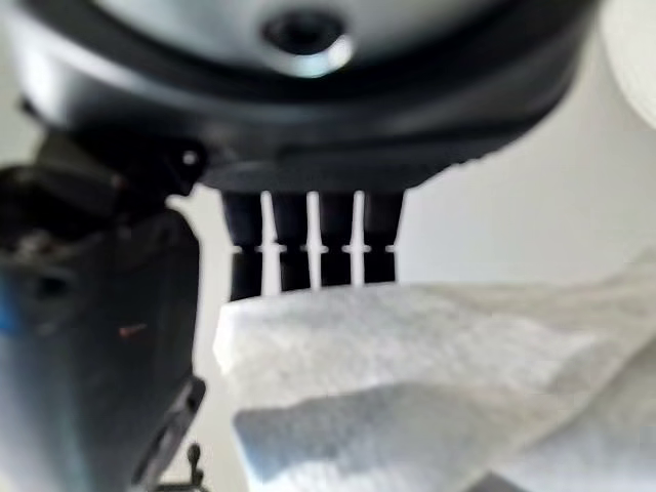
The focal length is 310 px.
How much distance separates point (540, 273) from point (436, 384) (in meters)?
0.501

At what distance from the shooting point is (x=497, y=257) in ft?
1.688

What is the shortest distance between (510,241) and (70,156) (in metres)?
0.566

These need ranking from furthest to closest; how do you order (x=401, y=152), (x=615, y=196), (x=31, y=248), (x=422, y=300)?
(x=615, y=196)
(x=422, y=300)
(x=401, y=152)
(x=31, y=248)

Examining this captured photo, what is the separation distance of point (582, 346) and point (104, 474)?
12.4 centimetres

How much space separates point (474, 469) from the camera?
88 mm

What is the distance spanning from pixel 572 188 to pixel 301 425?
1.762 feet

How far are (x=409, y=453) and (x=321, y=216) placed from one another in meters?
0.078

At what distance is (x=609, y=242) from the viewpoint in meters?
0.442

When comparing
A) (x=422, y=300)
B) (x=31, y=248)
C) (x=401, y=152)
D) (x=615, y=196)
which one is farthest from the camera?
(x=615, y=196)

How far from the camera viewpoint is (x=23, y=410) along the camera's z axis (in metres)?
0.050

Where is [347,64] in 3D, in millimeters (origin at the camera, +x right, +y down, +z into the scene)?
(3, -29, 47)

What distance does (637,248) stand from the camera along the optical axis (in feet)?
1.402

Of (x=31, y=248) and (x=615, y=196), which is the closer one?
(x=31, y=248)

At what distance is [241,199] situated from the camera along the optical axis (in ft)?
0.335

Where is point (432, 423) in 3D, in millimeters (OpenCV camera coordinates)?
(31, 49, 91)

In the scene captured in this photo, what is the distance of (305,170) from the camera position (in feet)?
0.228

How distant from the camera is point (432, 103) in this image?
52mm

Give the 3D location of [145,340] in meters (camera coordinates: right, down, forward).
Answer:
(-0.037, 0.017, 0.062)

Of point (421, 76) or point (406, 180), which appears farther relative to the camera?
point (406, 180)

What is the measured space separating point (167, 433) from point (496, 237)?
544mm

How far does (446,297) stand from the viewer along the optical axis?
3.82 inches

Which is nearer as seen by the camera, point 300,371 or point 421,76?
point 421,76
